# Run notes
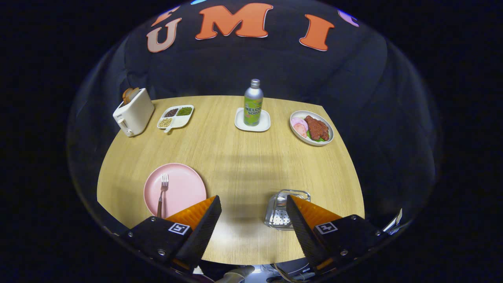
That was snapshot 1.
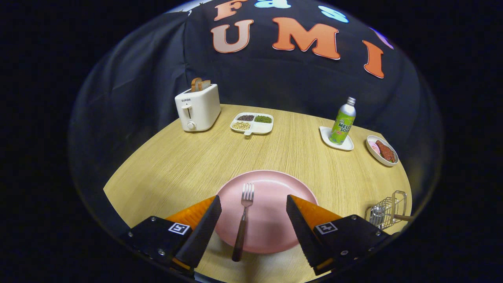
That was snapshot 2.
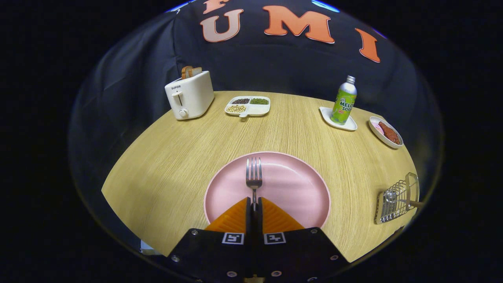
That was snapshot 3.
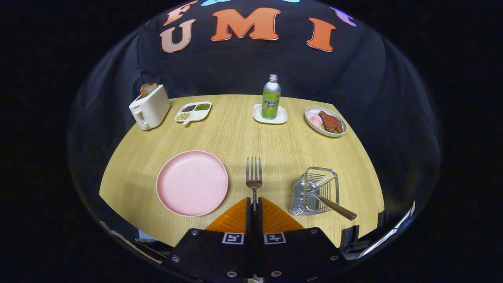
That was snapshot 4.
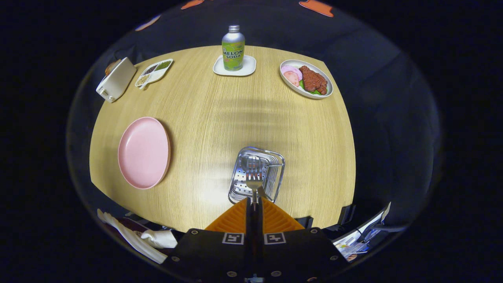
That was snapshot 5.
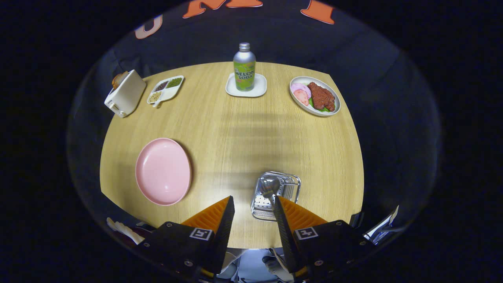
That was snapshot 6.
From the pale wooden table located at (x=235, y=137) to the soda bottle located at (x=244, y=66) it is 9 inches.
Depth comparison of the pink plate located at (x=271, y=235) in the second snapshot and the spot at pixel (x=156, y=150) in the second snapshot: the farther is the spot at pixel (x=156, y=150) in the second snapshot.
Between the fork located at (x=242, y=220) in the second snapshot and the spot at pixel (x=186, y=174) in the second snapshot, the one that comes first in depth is the fork located at (x=242, y=220) in the second snapshot.
